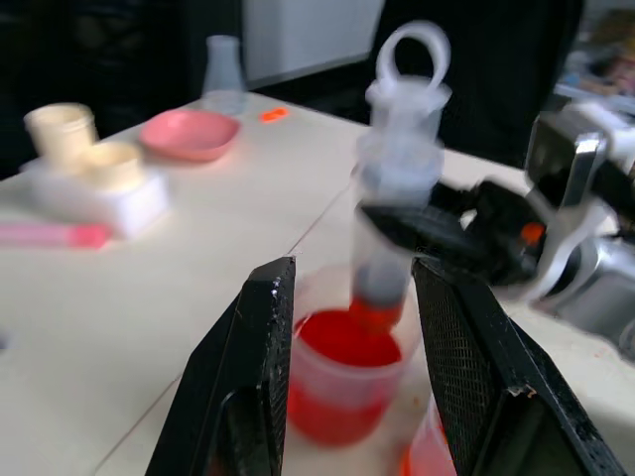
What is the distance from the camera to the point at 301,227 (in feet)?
1.636

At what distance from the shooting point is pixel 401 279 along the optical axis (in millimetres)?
227

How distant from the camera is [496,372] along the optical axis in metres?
0.060

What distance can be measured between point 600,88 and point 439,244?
153.2 centimetres

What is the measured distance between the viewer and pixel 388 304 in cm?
24.3

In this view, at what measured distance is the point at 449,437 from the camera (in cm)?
7.5

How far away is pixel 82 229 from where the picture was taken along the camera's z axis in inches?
17.12

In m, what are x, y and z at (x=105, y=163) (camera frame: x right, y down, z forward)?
(-0.231, -0.085, 0.432)

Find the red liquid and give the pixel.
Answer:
(346, 342)

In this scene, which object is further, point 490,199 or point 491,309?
point 490,199

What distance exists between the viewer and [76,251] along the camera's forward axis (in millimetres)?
424

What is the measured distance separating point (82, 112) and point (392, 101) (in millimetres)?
410

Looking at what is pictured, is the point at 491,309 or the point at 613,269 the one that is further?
the point at 613,269

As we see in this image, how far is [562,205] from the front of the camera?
184 mm

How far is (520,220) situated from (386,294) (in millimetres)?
84

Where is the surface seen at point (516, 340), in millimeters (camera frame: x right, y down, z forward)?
(34, 17, 65)

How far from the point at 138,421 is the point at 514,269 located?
0.280m

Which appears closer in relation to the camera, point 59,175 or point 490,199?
point 490,199
